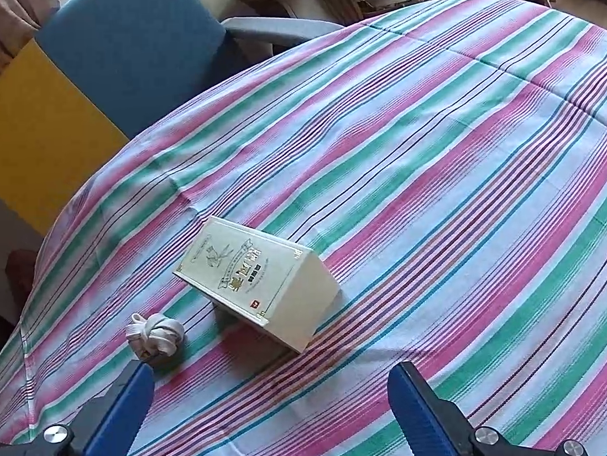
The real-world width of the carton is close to 2 inches.
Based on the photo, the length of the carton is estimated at 4 inches.
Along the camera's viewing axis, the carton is 8 inches out.
